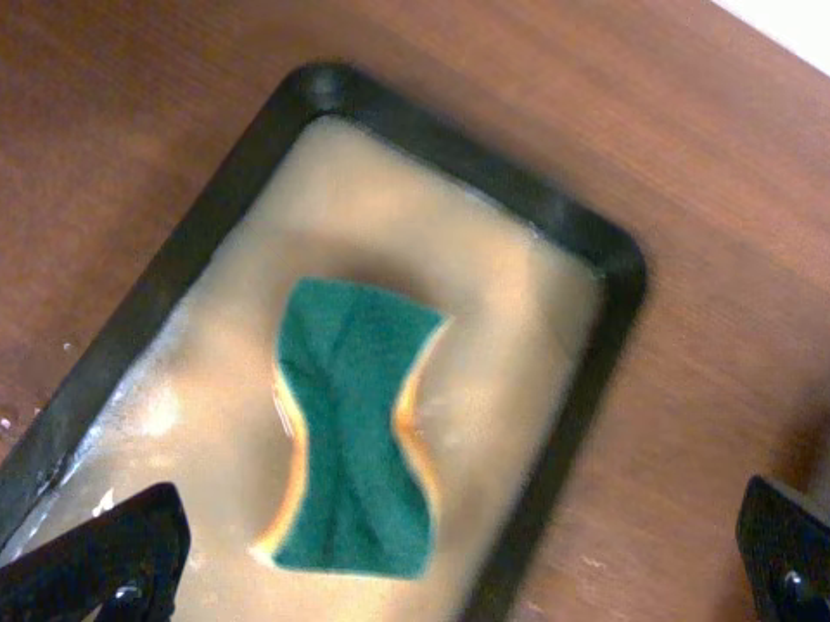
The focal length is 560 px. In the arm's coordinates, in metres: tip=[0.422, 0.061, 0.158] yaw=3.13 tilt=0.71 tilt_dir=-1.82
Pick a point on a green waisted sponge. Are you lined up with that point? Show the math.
Green waisted sponge: pixel (351, 526)
Going straight down, the gripper lands at: (391, 472)
Offset right in the image ≈ -0.015 m
Offset up in the image ≈ -0.020 m
Image right, in the arm's axes = (cos(yaw), sin(yaw)) = (cos(3.13), sin(3.13)) = (-1.000, 0.012)
Image up, in the arm's axes = (-sin(yaw), cos(yaw)) = (-0.012, -1.000)
Move = offset right × image right + offset up × image up = -0.015 × (-1.000, 0.012) + (-0.020) × (-0.012, -1.000) = (0.015, 0.020) m
New position = tip + move = (0.422, 0.061) + (0.015, 0.020) = (0.437, 0.081) m
Distance to move = √(0.015² + 0.020²) = 0.025 m
Lined up (within 0.02 m)? 0.025 ≥ 0.02, so no
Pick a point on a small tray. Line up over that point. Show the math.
Small tray: pixel (324, 88)
Going straight down, the gripper lands at: (391, 472)
Offset right in the image ≈ -0.039 m
Offset up in the image ≈ 0.175 m
Image right, in the arm's axes = (cos(yaw), sin(yaw)) = (cos(3.13), sin(3.13)) = (-1.000, 0.012)
Image up, in the arm's axes = (-sin(yaw), cos(yaw)) = (-0.012, -1.000)
Move = offset right × image right + offset up × image up = -0.039 × (-1.000, 0.012) + 0.175 × (-0.012, -1.000) = (0.037, -0.175) m
New position = tip + move = (0.422, 0.061) + (0.037, -0.175) = (0.459, -0.114) m
Distance to move = √(0.037² + (-0.175)²) = 0.179 m
Lined up to begin with (within 0.02 m)? 0.179 ≥ 0.02, so no
